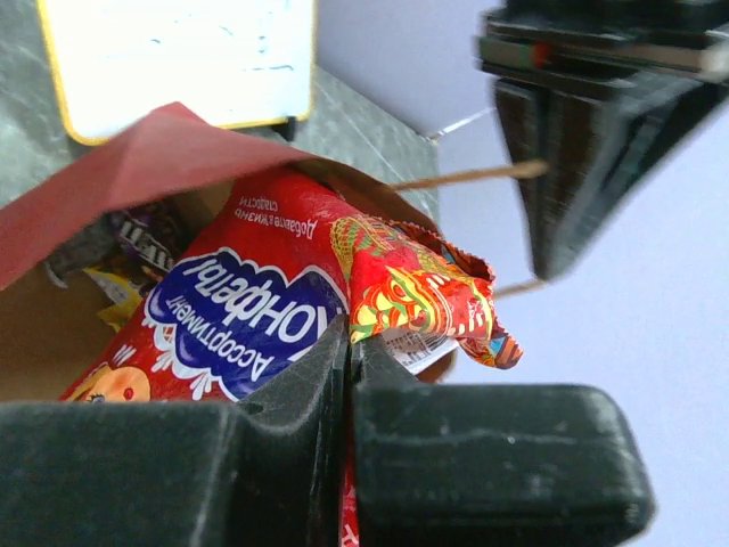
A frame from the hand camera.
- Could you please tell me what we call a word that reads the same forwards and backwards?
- A palindrome
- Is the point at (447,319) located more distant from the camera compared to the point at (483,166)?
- Nope.
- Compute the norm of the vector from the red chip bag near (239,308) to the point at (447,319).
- 8.6 centimeters.
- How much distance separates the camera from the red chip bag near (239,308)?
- 17.9 centimeters.
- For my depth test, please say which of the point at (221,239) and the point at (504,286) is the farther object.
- The point at (504,286).
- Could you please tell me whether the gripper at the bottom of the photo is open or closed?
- The gripper looks closed, with its two dark fingers meeting around part of a red wrapper.
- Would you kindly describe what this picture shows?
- A dark gripper is holding a shiny red and yellow wrapper over an open bag that contains a large red package with Cyrillic writing and other wrapped items, with a whiteboard-like panel and a second dark gripper-like device nearby.
